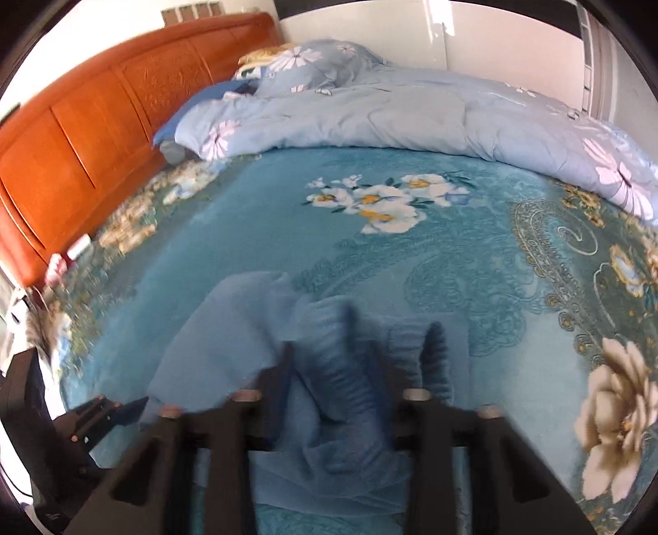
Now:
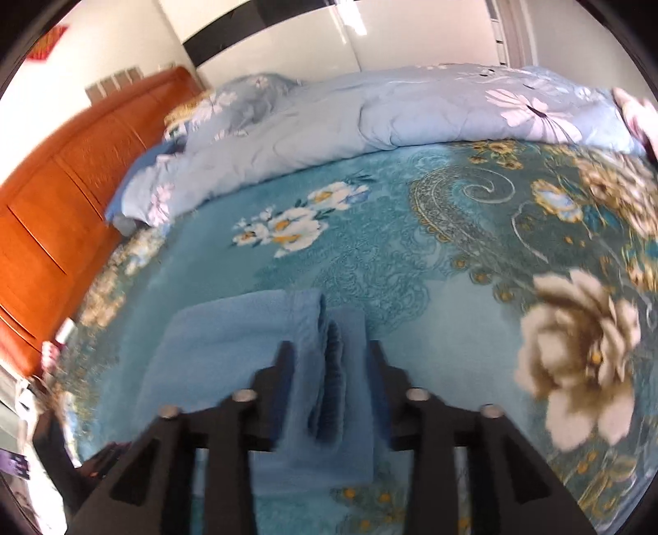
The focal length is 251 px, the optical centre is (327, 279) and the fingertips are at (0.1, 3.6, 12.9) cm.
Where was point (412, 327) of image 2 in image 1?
[506, 354]
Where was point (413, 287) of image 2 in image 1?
[513, 314]
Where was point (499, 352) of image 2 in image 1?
[568, 399]
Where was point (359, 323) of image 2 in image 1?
[464, 337]
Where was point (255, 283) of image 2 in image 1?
[336, 255]
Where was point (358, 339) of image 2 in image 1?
[463, 354]
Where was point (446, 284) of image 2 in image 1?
[539, 320]
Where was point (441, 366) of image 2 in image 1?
[524, 400]
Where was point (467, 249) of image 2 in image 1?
[559, 290]
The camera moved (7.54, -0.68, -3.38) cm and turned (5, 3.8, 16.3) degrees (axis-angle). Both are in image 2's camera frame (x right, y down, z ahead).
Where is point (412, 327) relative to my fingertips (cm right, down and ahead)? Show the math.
In image 1: (506, 354)
Lens distortion: too large to triangulate
Estimated depth ≈ 19.2 cm
Right of the camera ≈ 6.9 cm
Down from the camera ≈ 3.9 cm
Offset = (right, down, depth) - fingertips = (6.9, 3.9, 19.2) - (0.1, 3.6, 12.9) = (6.8, 0.3, 6.3) cm
Is that point where the fingertips would close? no
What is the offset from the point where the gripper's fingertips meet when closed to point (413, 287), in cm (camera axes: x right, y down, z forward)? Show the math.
In image 1: (513, 314)
Lens distortion: too large to triangulate
Estimated depth ≈ 21.5 cm
Right of the camera ≈ 7.7 cm
Down from the camera ≈ 0.7 cm
Offset = (right, down, depth) - fingertips = (7.7, 0.7, 21.5) - (0.1, 3.6, 12.9) = (7.6, -2.9, 8.6) cm
Is that point where the fingertips would close? no
